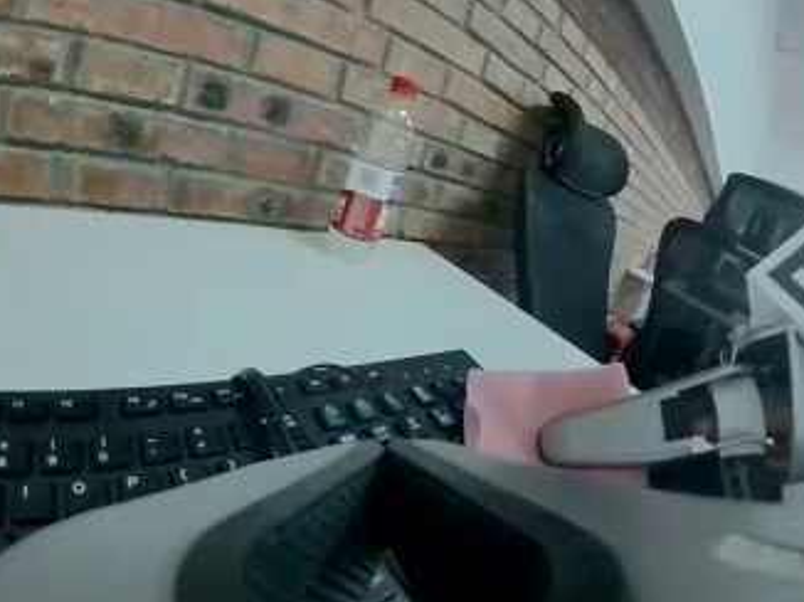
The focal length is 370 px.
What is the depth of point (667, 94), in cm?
105.4
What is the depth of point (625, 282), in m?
1.535
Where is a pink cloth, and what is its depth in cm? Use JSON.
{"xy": [509, 408], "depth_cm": 19.5}
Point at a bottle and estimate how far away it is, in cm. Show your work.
Location: (378, 161)
Opposite edges: (347, 254), (407, 79)
Apparent size = sqrt((407 - 347)**2 + (254 - 79)**2) = 185 px
True size ~ 21.4 cm
Distance from the camera = focal length * true size / apparent size = 370 * 21.4 / 185 = 42.8 cm
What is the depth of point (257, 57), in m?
0.386
